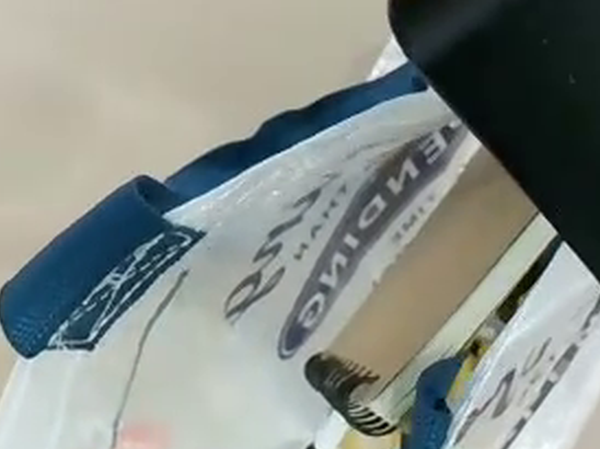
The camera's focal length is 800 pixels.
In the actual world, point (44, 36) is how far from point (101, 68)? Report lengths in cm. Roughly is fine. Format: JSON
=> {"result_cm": 4}
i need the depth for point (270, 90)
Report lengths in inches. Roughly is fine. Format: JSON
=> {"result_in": 16}
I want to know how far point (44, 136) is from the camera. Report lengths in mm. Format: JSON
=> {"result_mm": 413}
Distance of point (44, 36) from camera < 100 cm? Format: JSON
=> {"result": true}
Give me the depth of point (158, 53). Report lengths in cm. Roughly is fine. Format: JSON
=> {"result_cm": 42}
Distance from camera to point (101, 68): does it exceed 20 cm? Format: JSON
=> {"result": true}
